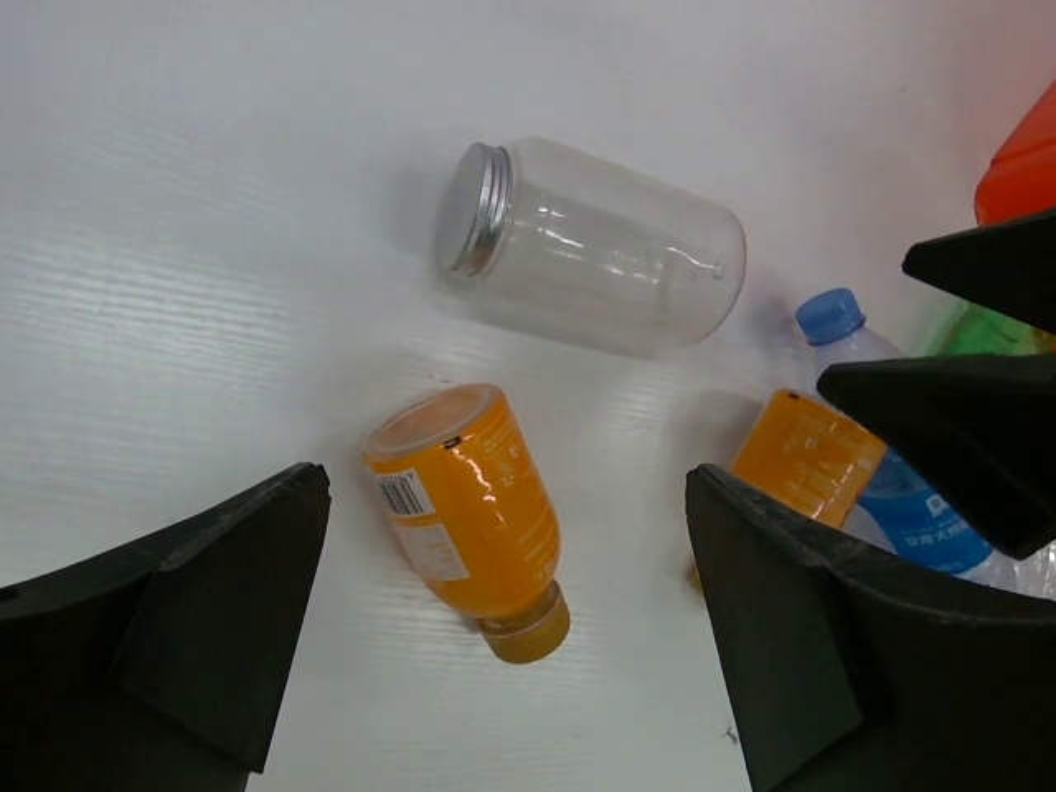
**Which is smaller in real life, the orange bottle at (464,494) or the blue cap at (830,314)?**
The blue cap.

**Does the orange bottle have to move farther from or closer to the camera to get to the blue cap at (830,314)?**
Farther.

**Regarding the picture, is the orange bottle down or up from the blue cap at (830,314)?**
Down.

